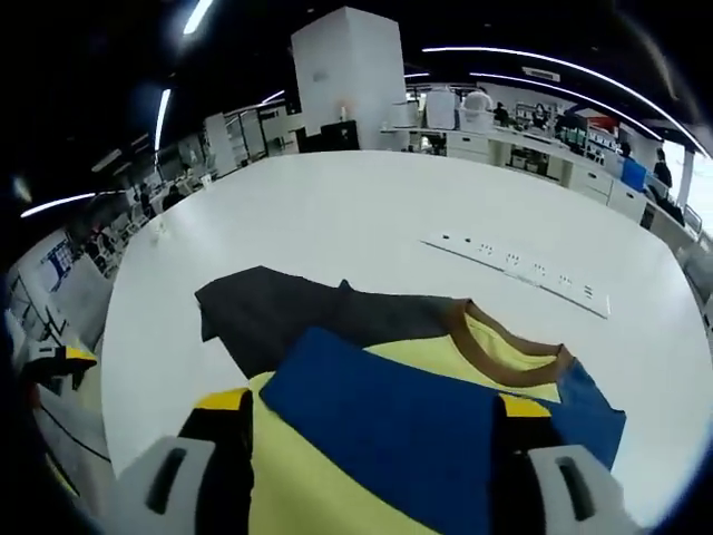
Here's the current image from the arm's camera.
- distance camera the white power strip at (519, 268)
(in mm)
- About 268 mm.
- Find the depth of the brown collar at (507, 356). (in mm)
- Somewhere near 177 mm.
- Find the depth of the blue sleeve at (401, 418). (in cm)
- It's roughly 15.3 cm from the lens.
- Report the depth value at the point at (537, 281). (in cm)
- I'd estimate 24.6 cm.
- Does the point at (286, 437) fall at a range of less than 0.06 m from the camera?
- no
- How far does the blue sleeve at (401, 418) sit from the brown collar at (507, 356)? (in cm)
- approx 10.8 cm
